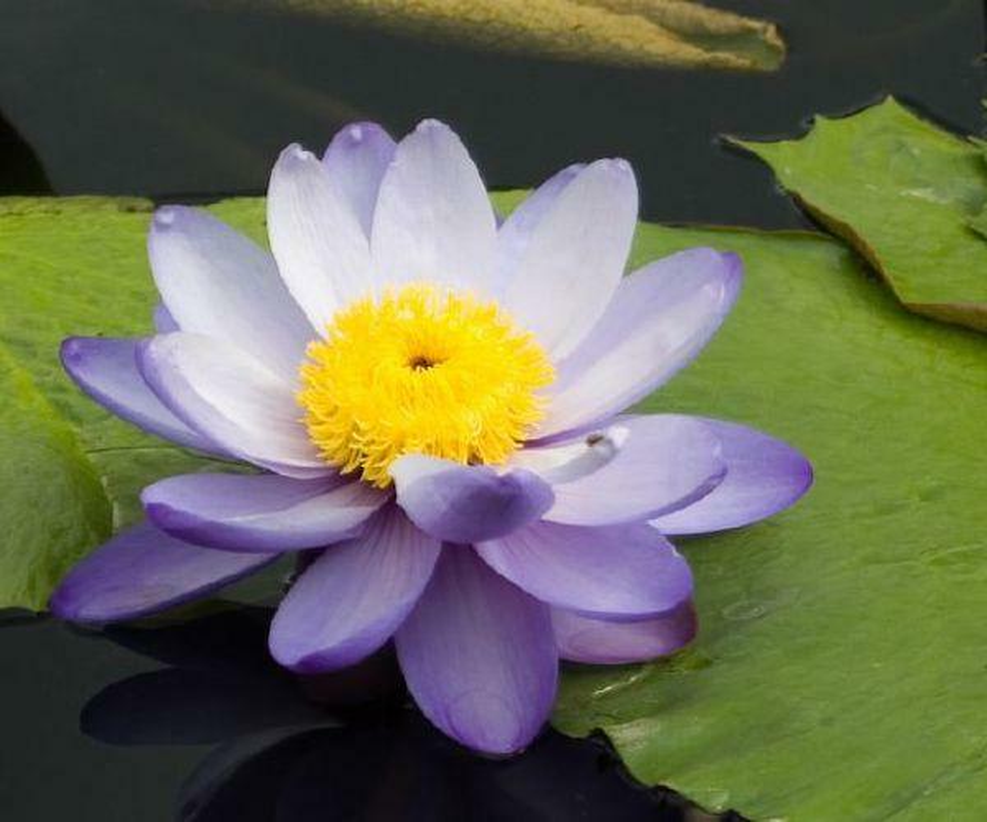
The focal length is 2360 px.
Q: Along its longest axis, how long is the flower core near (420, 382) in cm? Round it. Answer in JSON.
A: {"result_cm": 4}
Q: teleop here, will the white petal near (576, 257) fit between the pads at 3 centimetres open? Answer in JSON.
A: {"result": true}
